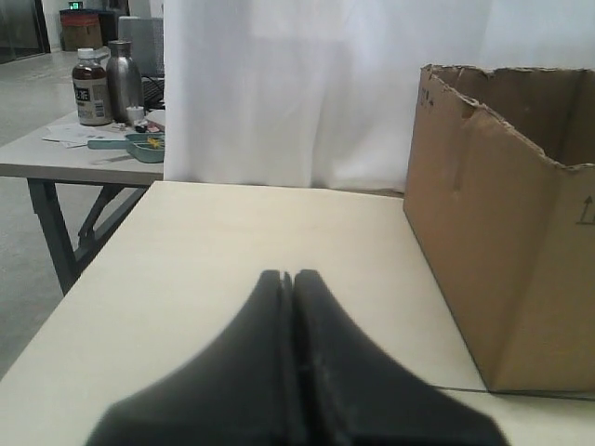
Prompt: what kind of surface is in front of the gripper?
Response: a pale, smooth tabletop

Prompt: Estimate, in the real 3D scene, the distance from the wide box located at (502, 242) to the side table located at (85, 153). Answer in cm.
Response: about 74.6 cm

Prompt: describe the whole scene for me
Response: A large open cardboard box stands on the right of a pale, mostly empty tabletop, with a white sheet hanging behind it. On the left is another table holding a dark bottle, a metal flask and some small clutter. Dark gripper fingers reach in from the bottom of the view.

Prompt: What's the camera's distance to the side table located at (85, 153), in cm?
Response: about 84.8 cm

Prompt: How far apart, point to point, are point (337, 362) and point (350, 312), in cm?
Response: about 39.7 cm

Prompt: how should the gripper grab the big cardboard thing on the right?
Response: Pinch one of its upright walls near the top edge and lift gently so the cardboard doesn't bend.

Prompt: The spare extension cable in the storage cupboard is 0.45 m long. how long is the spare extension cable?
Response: 0.45 m

